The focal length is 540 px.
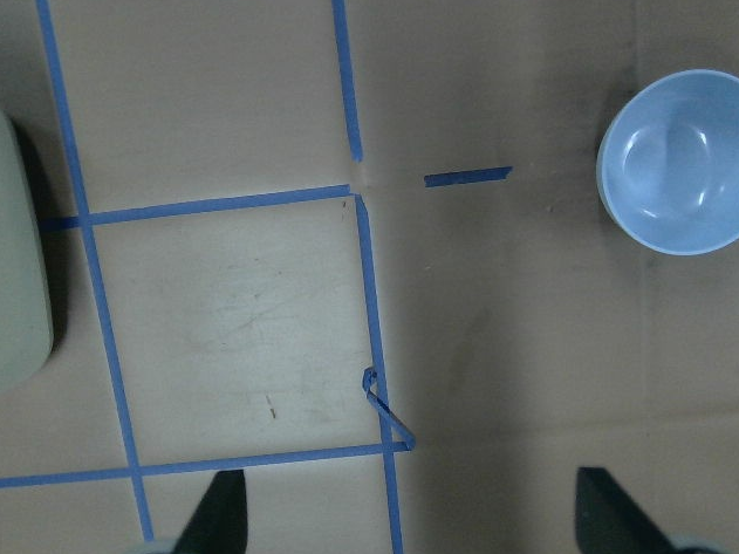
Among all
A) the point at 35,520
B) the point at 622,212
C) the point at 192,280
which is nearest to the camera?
the point at 622,212

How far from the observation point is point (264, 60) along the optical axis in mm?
447

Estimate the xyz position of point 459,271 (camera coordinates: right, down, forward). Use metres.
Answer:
(0.079, -0.005, 0.474)

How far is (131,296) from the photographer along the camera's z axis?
0.484 metres

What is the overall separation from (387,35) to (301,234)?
0.586 ft

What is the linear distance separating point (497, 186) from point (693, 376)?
250mm

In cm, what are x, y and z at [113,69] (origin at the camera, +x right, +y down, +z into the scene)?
(-21.3, -17.2, 45.1)

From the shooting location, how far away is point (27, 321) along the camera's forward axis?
450mm

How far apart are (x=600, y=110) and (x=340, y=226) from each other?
0.781 feet

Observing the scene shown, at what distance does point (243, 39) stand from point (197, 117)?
0.244ft

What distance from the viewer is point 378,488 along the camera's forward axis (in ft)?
1.682

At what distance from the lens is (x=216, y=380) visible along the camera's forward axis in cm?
49.7

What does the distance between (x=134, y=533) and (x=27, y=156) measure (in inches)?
14.33

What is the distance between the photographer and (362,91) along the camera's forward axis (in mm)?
449

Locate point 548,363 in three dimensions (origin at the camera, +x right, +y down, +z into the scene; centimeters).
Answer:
(16.1, 7.8, 48.7)

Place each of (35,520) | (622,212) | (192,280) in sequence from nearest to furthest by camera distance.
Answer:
(622,212) < (192,280) < (35,520)

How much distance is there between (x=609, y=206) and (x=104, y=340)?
1.453ft

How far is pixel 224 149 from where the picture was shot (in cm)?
46.0

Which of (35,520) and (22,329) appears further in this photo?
(35,520)

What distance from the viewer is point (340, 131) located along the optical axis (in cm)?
45.5

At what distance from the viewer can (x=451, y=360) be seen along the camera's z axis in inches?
19.23

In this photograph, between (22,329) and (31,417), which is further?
(31,417)

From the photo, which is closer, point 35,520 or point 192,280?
point 192,280
